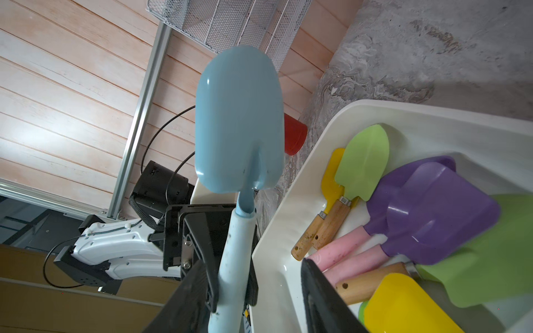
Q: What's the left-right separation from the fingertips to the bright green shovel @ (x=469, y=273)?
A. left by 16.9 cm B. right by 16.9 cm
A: B.
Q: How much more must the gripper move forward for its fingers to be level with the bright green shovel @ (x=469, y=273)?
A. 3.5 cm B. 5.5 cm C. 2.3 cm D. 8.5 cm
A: A.
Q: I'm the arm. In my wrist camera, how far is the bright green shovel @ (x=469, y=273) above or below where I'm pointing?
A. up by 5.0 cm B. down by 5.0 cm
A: B.
